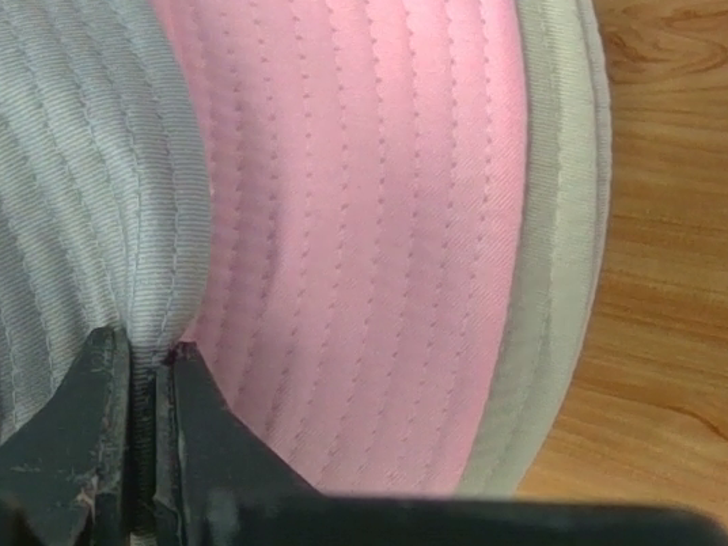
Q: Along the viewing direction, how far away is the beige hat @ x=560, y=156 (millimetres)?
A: 163 mm
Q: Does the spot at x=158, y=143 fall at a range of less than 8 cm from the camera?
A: No
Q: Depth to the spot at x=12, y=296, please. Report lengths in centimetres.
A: 12.1 cm
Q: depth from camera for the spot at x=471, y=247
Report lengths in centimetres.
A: 15.8 cm
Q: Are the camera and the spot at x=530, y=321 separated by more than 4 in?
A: Yes
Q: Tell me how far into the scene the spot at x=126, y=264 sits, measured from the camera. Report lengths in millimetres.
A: 124 mm
